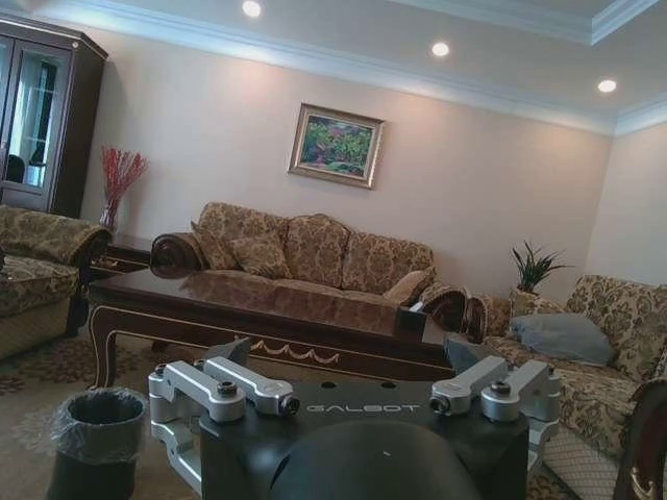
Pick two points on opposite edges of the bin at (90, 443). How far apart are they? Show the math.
Actual size ≈ 22.7 cm
Opposite edges: (53, 440), (139, 449)
Size in the image = √((139 − 53)² + (449 − 440)²) = 86 px
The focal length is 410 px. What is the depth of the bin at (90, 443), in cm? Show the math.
Distance from the camera = focal length × actual size ÷ size in the image = 410 × 22.7 ÷ 86 = 108.2 cm
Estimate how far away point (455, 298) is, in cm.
292.3
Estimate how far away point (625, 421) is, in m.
1.440
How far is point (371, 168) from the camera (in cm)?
375.4
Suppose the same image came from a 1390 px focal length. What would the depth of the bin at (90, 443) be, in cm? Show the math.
Distance from the camera = focal length × actual size ÷ size in the image = 1390 × 22.7 ÷ 86 = 366.9 cm
